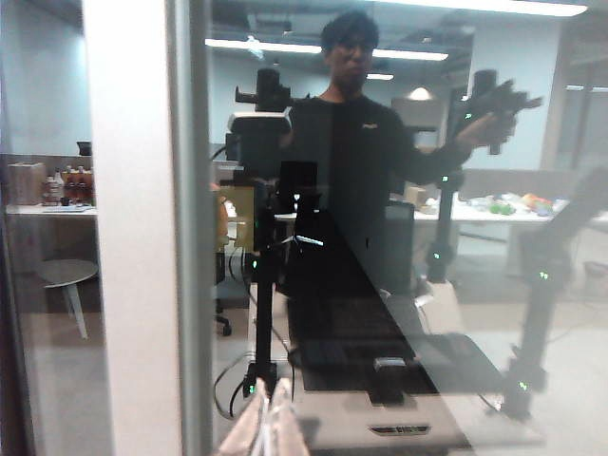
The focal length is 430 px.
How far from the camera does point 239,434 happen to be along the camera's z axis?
79 millimetres

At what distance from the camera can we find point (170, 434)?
235 millimetres

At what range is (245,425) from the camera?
0.082 m
